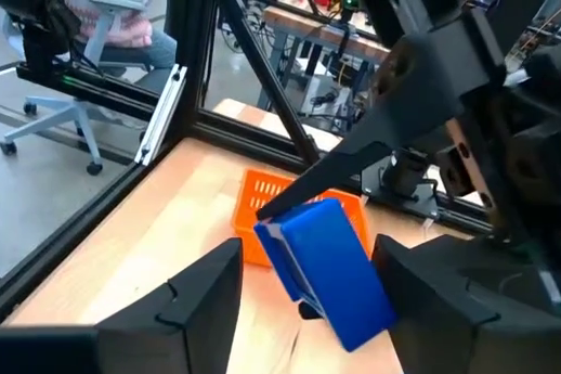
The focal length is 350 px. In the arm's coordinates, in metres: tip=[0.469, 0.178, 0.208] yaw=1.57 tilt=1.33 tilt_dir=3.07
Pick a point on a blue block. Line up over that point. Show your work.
Blue block: at (309, 239)
Spot straight below the gripper: (300, 279)
Offset right in the image ~ -0.008 m, ignoring height (the point only appears right of the landing spot because of the viewpoint)
Offset up in the image ~ -0.014 m, ignoring height (the point only appears above the landing spot because of the viewpoint)
Image right, in the arm's axes = (cos(yaw), sin(yaw)) = (cos(1.57), sin(1.57)) = (0.001, 1.000)
Image up, in the arm's axes = (-sin(yaw), cos(yaw)) = (-1.000, 0.001)
Move = offset right * image right + offset up * image up = -0.008 * (0.001, 1.000) + (-0.014) * (-1.000, 0.001) = (0.014, -0.008) m
Goal = tip + move = (0.469, 0.178) + (0.014, -0.008) = (0.483, 0.170) m
Length of the move = sqrt(0.014**2 + (-0.008)**2) = 0.016 m
Lined up already (within 0.02 m)? 0.016 < 0.02, so yes
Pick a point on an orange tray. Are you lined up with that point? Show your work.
Orange tray: at (263, 184)
Spot straight below the gripper: (300, 279)
Offset right in the image ~ 0.015 m, ignoring height (the point only appears left of the landing spot because of the viewpoint)
Offset up in the image ~ 0.292 m
Image right, in the arm's axes = (cos(yaw), sin(yaw)) = (cos(1.57), sin(1.57)) = (0.001, 1.000)
Image up, in the arm's axes = (-sin(yaw), cos(yaw)) = (-1.000, 0.001)
Move = offset right * image right + offset up * image up = 0.015 * (0.001, 1.000) + 0.292 * (-1.000, 0.001) = (-0.292, 0.015) m
Goal = tip + move = (0.469, 0.178) + (-0.292, 0.015) = (0.177, 0.193) m
Length of the move = sqrt((-0.292)**2 + 0.015**2) = 0.292 m
Lined up (within 0.02 m)? 0.292 >= 0.02, so no
